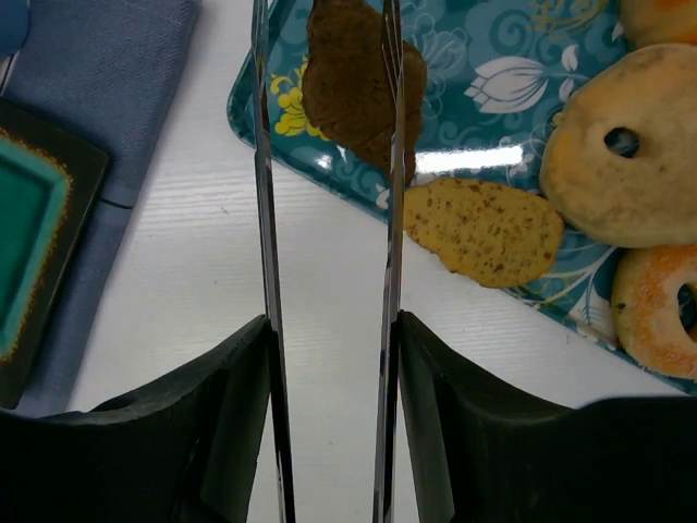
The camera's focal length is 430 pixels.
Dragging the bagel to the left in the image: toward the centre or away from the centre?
toward the centre

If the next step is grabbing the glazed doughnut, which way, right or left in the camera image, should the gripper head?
right

